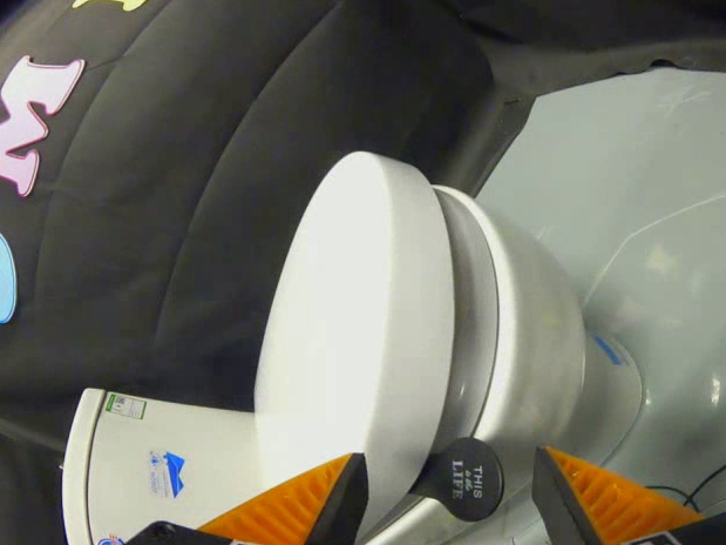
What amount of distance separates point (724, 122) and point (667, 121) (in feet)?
0.337

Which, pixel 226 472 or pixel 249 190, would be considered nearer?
pixel 226 472

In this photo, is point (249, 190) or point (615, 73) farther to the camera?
point (249, 190)

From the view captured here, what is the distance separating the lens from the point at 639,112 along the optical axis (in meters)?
0.472

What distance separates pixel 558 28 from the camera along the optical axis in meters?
0.576

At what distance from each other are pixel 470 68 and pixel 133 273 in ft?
3.167

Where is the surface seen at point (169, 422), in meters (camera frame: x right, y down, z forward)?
(-0.298, 0.233, 0.474)

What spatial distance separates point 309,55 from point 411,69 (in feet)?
0.757

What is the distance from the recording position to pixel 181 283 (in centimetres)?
86.7

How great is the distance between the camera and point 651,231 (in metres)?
0.413

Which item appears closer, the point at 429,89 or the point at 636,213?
the point at 636,213

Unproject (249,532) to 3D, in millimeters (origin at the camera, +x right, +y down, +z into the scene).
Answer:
(-39, 82, 83)

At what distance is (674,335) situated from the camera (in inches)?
13.44

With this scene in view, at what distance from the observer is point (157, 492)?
36.2 cm

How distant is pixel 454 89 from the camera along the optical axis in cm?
80.3

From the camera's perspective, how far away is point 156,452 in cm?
42.0

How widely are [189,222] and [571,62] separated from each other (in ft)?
3.019

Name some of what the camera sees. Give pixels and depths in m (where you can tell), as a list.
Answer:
- white cistern [157, 466]: 0.399 m
- seat [470, 309]
- round black handle disc [463, 477]
- glossy pale floor [719, 221]: 0.321 m
- toilet [508, 338]
